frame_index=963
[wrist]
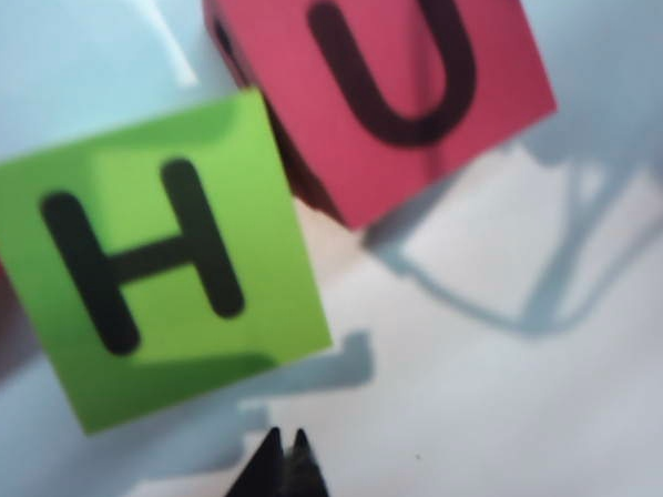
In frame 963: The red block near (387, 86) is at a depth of 3.6 inches.
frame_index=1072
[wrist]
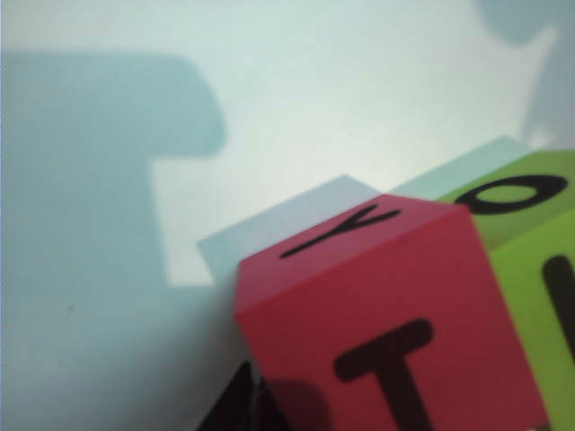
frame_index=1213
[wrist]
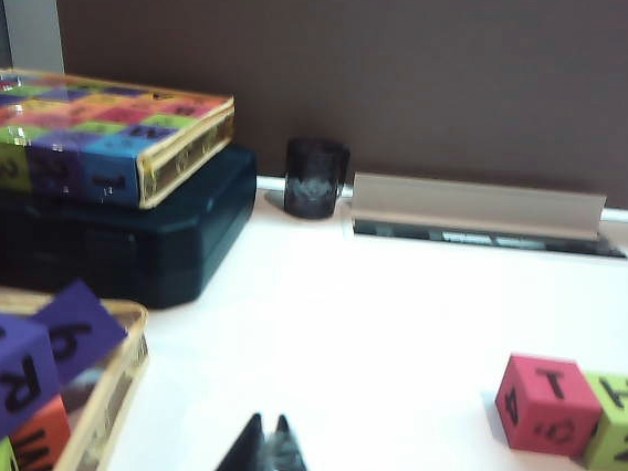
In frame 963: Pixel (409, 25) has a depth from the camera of 3.6 inches.
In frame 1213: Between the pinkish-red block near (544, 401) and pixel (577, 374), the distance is 1.9 inches.
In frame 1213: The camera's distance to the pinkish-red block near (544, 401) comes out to 13.6 inches.
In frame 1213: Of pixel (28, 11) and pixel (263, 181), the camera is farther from pixel (28, 11).
